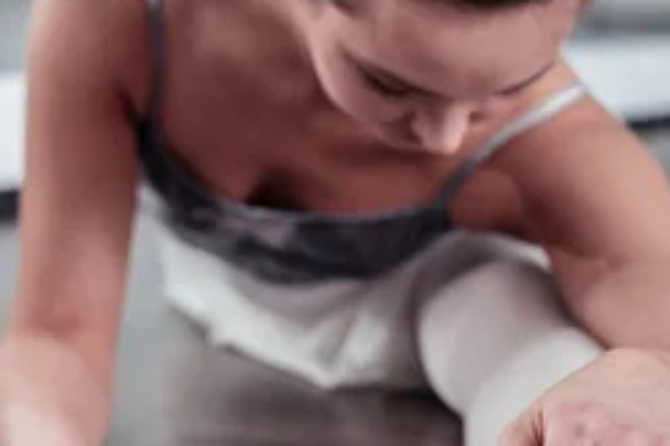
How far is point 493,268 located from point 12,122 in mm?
1164

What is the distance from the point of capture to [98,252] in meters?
1.14

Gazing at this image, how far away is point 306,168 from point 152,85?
0.38 feet

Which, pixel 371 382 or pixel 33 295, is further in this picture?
pixel 371 382

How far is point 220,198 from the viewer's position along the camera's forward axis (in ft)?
4.14

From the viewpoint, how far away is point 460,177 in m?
1.22

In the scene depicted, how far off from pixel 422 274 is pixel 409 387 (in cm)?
10

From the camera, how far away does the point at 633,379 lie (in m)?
0.85

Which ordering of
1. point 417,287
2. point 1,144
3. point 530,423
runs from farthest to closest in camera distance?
point 1,144 → point 417,287 → point 530,423

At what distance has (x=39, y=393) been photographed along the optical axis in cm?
109

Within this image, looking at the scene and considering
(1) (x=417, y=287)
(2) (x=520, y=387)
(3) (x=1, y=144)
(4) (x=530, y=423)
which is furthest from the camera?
(3) (x=1, y=144)

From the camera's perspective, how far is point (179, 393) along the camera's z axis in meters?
1.35

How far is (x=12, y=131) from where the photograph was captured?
231 centimetres

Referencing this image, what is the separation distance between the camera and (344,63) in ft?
3.04

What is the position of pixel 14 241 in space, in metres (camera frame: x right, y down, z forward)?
(-0.35, 0.02, 2.04)

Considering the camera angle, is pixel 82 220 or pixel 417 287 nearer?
pixel 82 220

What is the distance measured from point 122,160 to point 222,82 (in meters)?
0.08

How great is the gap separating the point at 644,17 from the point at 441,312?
2537mm

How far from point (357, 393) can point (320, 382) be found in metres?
0.03

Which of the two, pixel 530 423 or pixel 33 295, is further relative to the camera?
pixel 33 295

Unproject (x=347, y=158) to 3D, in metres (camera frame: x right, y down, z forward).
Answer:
(0.01, -0.04, 1.21)

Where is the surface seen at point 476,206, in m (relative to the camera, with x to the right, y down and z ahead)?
(0.09, -0.01, 1.25)

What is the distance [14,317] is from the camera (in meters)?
1.14
